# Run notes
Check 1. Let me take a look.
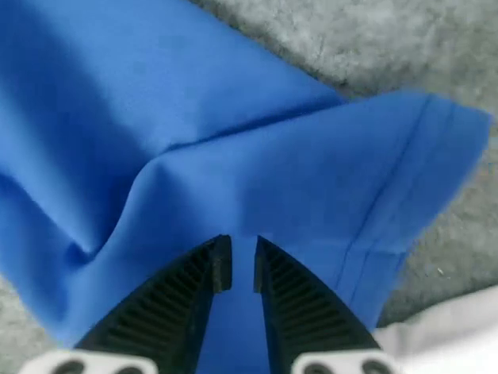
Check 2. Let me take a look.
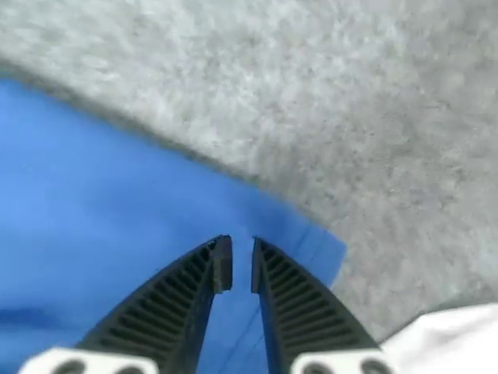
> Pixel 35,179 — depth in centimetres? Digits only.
12.6
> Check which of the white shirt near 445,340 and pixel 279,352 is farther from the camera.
white shirt near 445,340
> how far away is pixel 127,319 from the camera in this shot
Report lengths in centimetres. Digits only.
8.8
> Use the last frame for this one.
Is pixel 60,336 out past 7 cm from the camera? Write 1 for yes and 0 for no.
1
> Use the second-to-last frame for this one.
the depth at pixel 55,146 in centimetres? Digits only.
13.3
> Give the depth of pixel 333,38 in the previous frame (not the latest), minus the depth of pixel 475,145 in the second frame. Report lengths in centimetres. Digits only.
-3.0
